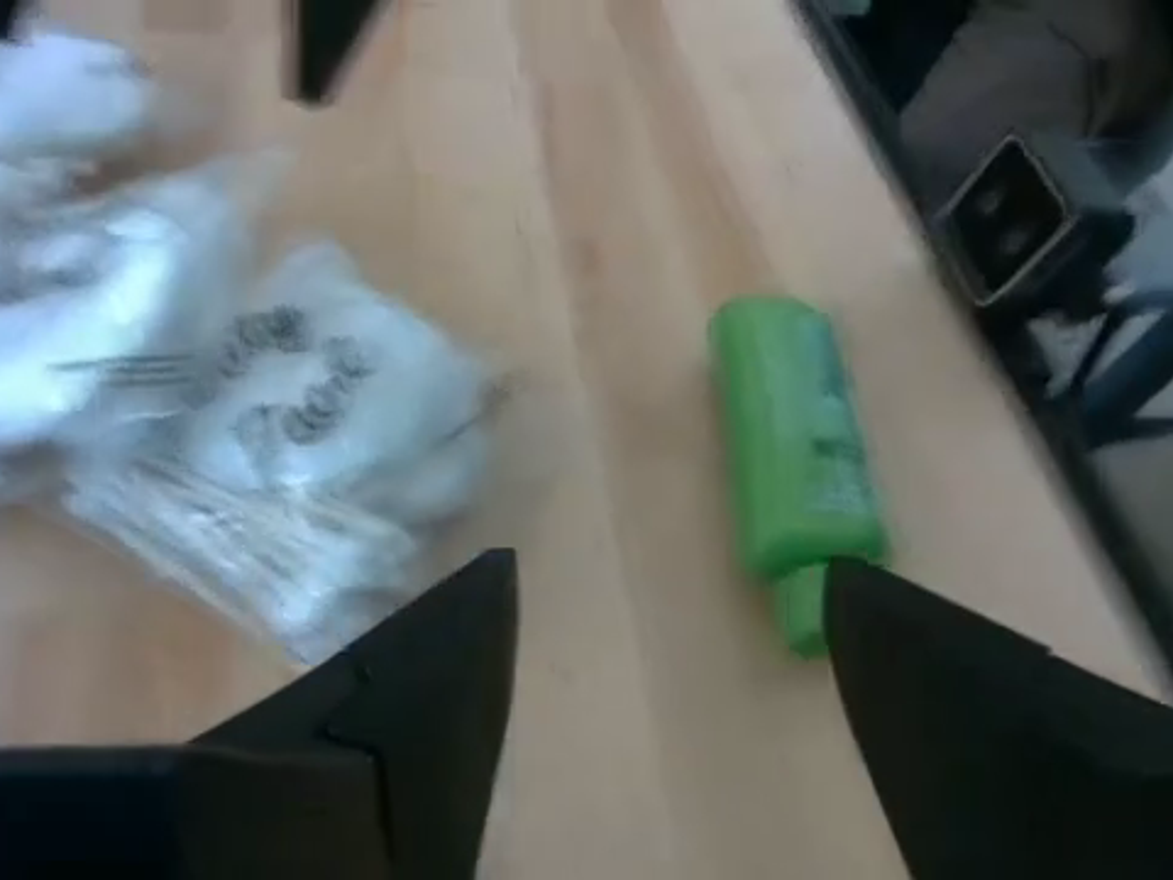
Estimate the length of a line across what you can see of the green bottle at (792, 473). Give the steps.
Physical size ≈ 3.3 cm
Opposite edges: (735, 488), (863, 455)
Apparent size = √((863 - 735)² + (488 - 455)²) = 132 px
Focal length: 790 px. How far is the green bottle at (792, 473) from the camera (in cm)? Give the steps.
Distance from the camera = focal length × physical size / apparent size = 790 × 3.3 / 132 = 19.8 cm
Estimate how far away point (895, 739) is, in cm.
8.6
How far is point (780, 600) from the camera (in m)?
0.18
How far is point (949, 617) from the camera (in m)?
0.08
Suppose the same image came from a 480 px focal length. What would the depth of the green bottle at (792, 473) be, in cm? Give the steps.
Distance from the camera = focal length × physical size / apparent size = 480 × 3.3 / 132 = 12.0 cm
